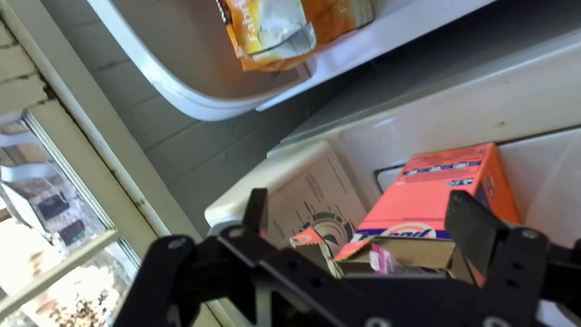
[request] Depth estimate for the spot at (155, 117), please.
[reply] 61.4 centimetres
[request] depth of the spot at (484, 212)
[reply] 13.2 centimetres
[request] From this vantage point, how far off is the spot at (514, 117)?
[reply] 35.6 centimetres
